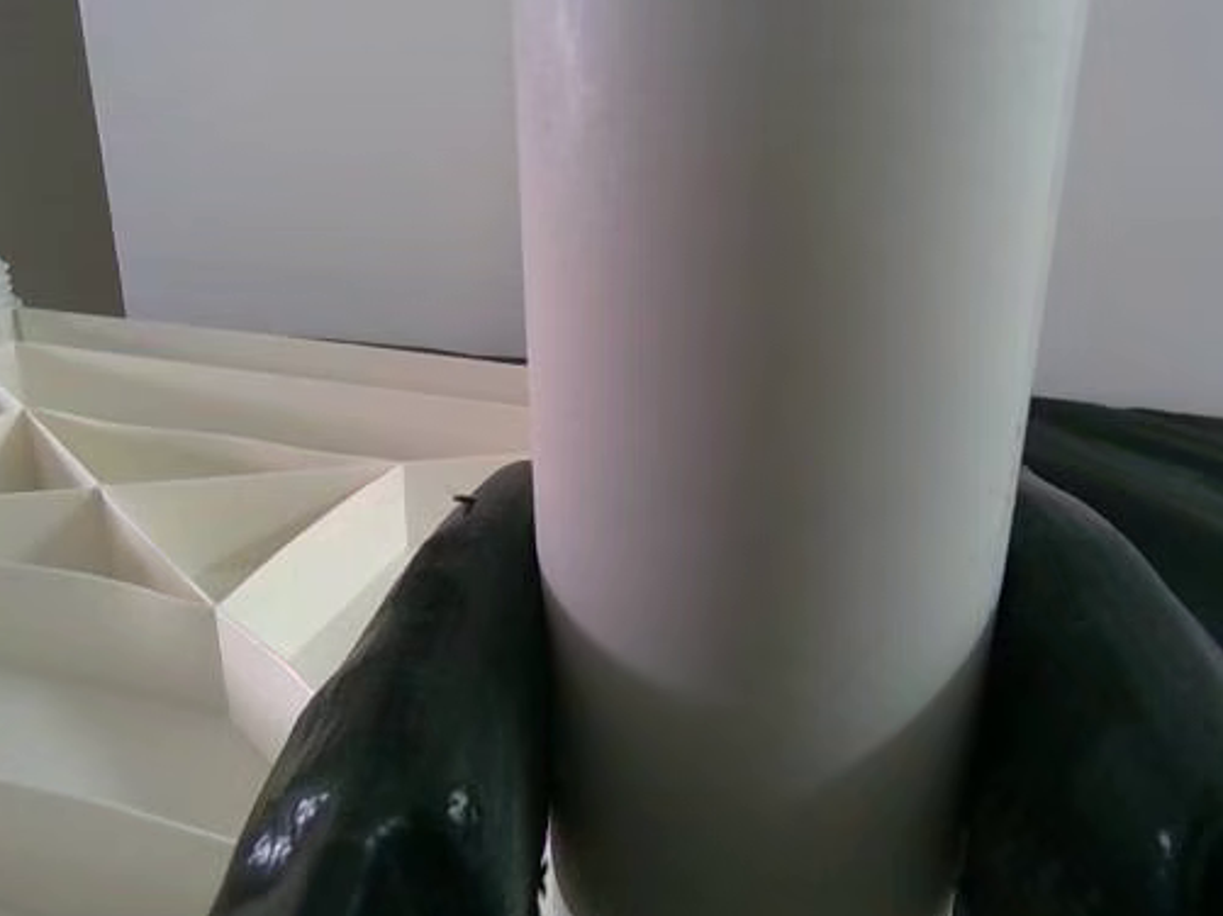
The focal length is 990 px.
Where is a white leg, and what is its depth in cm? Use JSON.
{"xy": [800, 49], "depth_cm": 5.3}
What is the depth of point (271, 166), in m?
0.54
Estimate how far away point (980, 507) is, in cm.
6.3
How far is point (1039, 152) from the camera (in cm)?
5.9
